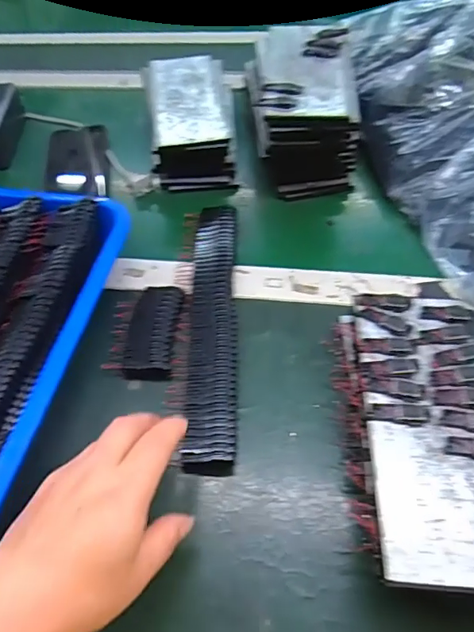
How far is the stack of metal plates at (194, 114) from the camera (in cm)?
58.8
